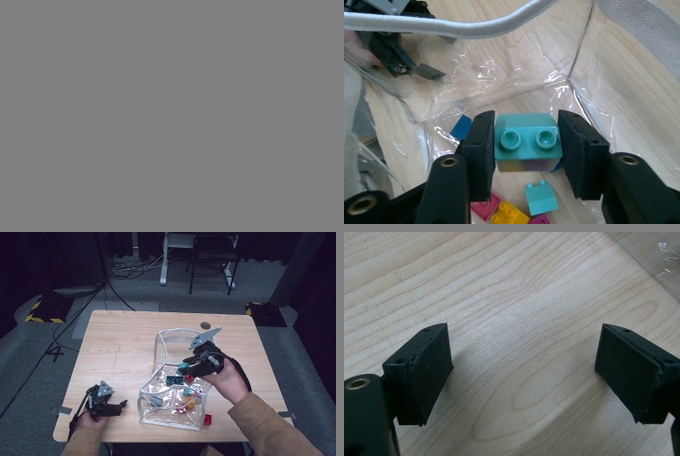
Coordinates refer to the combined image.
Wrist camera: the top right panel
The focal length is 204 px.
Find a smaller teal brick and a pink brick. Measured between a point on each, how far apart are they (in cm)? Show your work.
Smaller teal brick: pixel (541, 197), depth ≈ 22.8 cm
Pink brick: pixel (484, 207), depth ≈ 24.5 cm
Gap across the image ≈ 6.9 cm
Depth gap = 24.5 - 22.8 = 1.7 cm
Total distance = √(gap across the image² + depth gap²) = √(6.9² + 1.7²) = 7.1 cm
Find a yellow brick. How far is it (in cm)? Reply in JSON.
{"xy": [509, 214], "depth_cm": 22.2}
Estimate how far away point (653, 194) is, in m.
0.05
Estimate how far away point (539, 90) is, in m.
0.31
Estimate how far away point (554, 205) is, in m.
0.22
